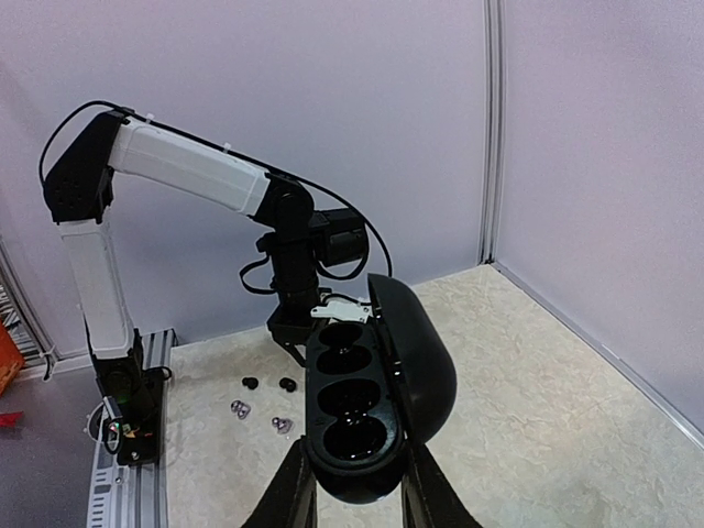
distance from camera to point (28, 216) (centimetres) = 49.5
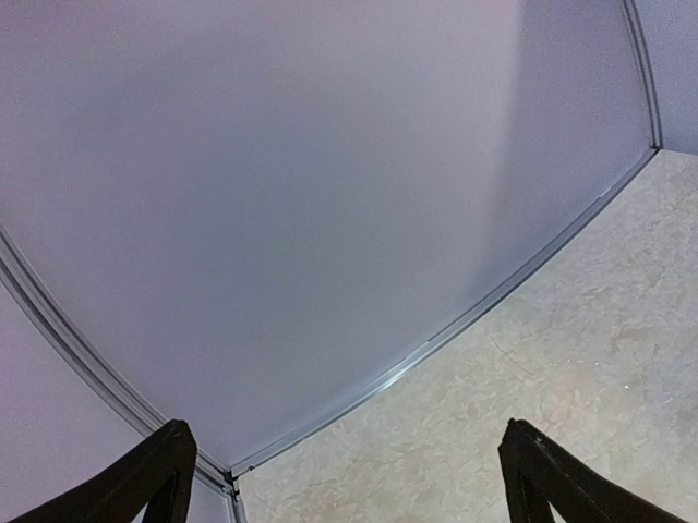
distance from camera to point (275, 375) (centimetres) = 49.5
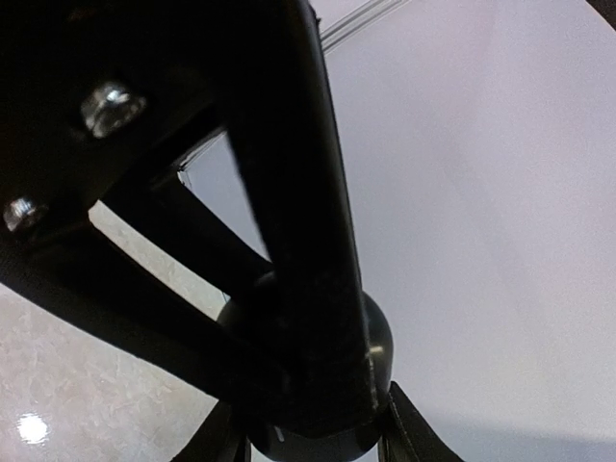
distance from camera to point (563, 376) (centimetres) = 38.8
